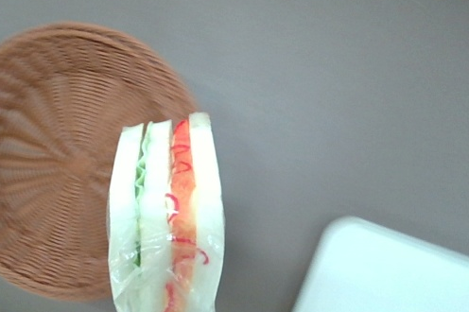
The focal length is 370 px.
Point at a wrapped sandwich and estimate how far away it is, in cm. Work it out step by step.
Position in the image: (165, 245)
Edge pixels: (109, 268), (221, 268)
Apparent size = 221 - 109 = 112 px
Real size ≈ 4.5 cm
Depth = focal length * real size / apparent size = 370 * 4.5 / 112 = 14.9 cm
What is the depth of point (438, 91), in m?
0.408
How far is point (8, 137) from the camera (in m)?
0.433
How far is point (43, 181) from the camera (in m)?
0.434
